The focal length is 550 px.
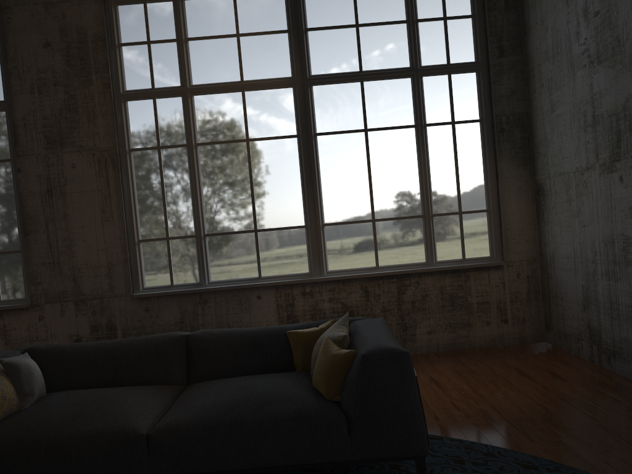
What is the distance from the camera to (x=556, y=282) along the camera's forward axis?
5909 millimetres

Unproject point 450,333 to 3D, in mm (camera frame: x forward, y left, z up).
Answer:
(6289, -1543, -908)

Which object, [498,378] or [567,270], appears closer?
[498,378]

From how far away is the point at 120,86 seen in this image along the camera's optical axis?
20.2 ft

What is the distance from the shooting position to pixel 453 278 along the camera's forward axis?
6.27 metres

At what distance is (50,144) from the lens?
20.1 ft

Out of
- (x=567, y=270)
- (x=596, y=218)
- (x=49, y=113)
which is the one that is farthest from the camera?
(x=49, y=113)

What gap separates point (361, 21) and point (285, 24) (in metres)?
0.86

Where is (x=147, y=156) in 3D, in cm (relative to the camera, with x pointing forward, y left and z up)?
(622, 192, 112)

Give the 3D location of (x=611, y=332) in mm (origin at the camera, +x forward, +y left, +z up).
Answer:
(4898, -2650, -701)

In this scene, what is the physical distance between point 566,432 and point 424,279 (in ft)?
9.18

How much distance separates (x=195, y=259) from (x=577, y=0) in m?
4.63

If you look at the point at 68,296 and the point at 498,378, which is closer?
the point at 498,378

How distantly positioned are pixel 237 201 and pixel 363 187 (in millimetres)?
1445

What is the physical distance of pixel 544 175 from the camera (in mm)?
5963

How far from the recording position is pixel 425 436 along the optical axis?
2876mm

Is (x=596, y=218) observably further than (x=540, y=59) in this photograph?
No

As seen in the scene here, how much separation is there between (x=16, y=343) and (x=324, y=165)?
13.3 feet

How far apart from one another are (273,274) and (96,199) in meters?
2.16

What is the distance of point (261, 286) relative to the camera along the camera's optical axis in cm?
614

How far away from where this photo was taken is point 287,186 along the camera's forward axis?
6.27 meters

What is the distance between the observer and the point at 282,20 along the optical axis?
620 cm

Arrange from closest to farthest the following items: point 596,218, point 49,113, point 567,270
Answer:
point 596,218 → point 567,270 → point 49,113
